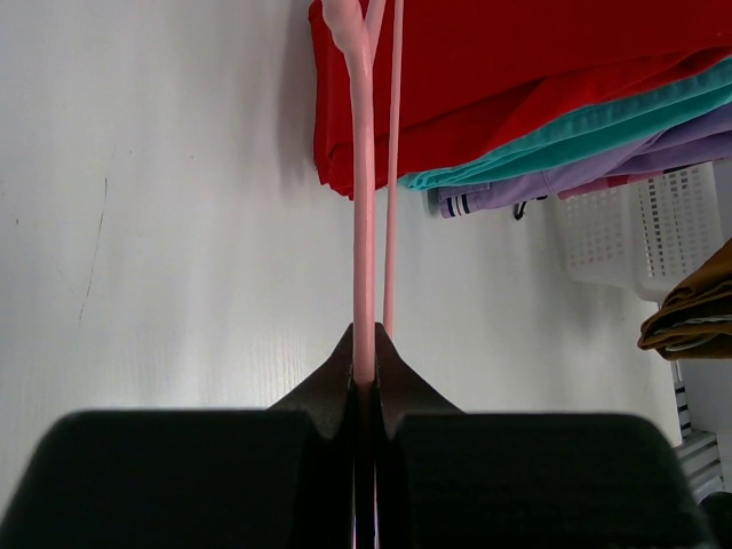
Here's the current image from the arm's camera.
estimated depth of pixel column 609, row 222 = 508 mm.
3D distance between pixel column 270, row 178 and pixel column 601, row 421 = 372 mm.
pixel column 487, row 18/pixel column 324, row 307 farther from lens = Pixel column 324, row 307.
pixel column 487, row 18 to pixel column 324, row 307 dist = 248 mm.
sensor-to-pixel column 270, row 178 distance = 378 mm.
